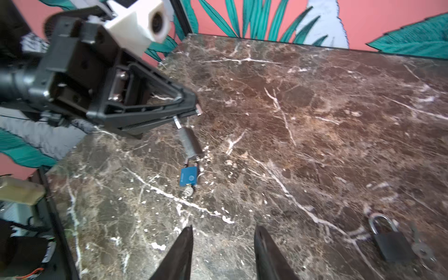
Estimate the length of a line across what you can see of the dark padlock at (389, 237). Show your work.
Physical size: about 3.3 cm
Opposite edges: (376, 245), (400, 232)
Size in pixels = sqrt((400 - 376)^2 + (245 - 232)^2) = 27 px
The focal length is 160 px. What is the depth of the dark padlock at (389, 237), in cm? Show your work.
Depth = focal length * physical size / size in pixels = 160 * 3.3 / 27 = 19.6 cm
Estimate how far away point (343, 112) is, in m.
0.306
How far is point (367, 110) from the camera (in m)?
0.294
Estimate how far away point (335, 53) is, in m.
0.383
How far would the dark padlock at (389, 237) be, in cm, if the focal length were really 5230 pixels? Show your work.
Depth = focal length * physical size / size in pixels = 5230 * 3.3 / 27 = 639.2 cm
